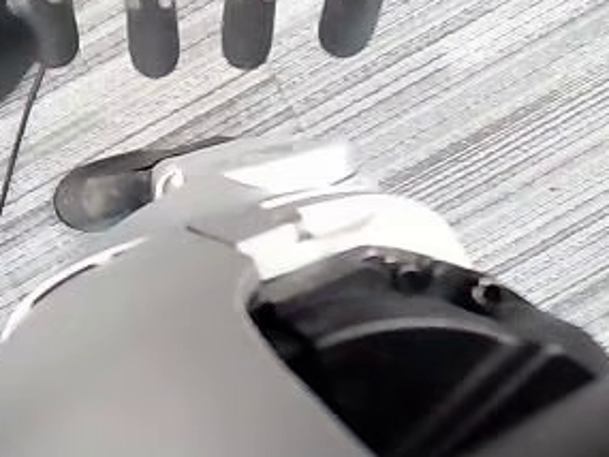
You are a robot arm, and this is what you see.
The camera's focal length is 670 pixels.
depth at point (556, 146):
71.0 centimetres
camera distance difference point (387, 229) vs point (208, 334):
6.7 centimetres
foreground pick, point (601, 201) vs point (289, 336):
point (289, 336)
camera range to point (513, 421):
11.7 centimetres
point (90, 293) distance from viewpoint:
14.5 centimetres
